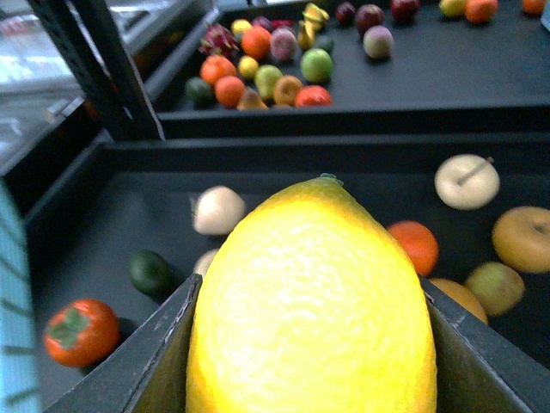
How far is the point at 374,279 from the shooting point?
0.240ft

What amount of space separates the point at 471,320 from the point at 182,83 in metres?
1.096

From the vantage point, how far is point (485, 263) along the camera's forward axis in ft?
1.615

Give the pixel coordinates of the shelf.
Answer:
[344, 120]

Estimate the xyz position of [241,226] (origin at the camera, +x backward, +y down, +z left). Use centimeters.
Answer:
(-9.0, 0.4, 0.9)

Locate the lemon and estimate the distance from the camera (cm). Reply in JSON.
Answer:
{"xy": [314, 301], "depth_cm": 6.9}

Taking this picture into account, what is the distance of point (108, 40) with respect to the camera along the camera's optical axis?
0.639 metres

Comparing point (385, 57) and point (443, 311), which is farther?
point (385, 57)

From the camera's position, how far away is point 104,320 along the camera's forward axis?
18.23 inches

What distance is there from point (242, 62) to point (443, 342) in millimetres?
1120

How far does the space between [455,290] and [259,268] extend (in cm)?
39.6

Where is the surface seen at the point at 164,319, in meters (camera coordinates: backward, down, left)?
(-0.075, 0.024, 0.024)

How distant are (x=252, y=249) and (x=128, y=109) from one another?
30.36 inches

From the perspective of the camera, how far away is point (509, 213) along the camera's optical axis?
1.550 feet

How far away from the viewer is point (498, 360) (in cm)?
6.4

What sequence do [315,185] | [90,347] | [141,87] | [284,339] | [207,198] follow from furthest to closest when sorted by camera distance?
[141,87], [207,198], [90,347], [315,185], [284,339]

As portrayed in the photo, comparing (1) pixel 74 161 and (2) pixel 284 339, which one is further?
(1) pixel 74 161

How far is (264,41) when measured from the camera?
3.813ft

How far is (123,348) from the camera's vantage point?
6.7 centimetres
